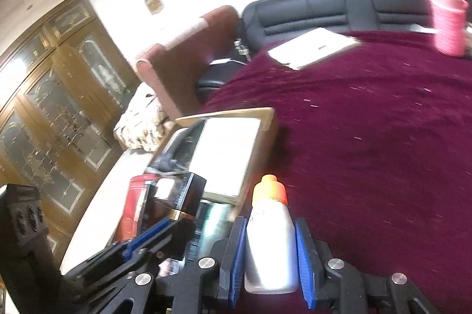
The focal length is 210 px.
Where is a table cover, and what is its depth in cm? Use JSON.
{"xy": [403, 151], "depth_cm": 22.2}
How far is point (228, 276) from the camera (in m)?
0.072
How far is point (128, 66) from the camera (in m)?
2.483
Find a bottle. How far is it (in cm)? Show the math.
Position in the image: (270, 230)
Opposite edges: (247, 234), (295, 234)
Size in pixels = 295 − 247 = 48 px
Physical size ≈ 2.4 cm
Distance from the camera = focal length × physical size / size in pixels = 210 × 2.4 / 48 = 10.5 cm
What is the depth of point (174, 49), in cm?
111.7
